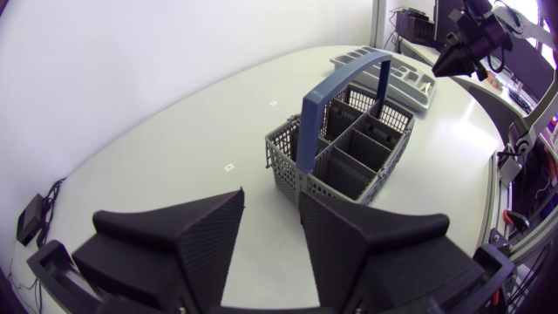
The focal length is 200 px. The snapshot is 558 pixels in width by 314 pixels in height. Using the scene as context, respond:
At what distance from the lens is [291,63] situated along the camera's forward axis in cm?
73.5

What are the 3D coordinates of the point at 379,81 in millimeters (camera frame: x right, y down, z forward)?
(189, -106, 295)

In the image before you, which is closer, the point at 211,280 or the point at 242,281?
the point at 211,280

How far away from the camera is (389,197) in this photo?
29.9cm

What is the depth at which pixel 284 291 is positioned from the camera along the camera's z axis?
216mm

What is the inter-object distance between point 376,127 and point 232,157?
28.4 centimetres

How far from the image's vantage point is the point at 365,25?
110.5 cm

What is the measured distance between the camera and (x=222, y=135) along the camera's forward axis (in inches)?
18.21

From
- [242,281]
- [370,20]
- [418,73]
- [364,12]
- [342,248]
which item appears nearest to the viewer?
[342,248]

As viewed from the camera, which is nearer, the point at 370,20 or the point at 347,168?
the point at 347,168

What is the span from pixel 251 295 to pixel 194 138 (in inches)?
14.72

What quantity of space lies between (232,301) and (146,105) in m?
0.60

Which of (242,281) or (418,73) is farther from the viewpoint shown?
(418,73)

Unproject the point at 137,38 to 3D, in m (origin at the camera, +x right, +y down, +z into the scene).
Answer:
(-0.392, -0.304, 0.424)

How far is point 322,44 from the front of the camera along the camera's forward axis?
0.94 m

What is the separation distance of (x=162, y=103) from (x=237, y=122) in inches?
12.28

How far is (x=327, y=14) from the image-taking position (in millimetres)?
847

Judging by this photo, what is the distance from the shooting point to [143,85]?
51.5 centimetres

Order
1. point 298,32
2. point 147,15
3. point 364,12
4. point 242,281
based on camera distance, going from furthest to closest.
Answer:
1. point 364,12
2. point 298,32
3. point 147,15
4. point 242,281

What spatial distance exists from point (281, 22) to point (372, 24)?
1.686 feet

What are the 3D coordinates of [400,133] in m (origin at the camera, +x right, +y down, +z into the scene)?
(0.201, -0.013, 0.259)

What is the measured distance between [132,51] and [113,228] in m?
0.61

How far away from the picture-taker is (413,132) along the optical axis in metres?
0.41
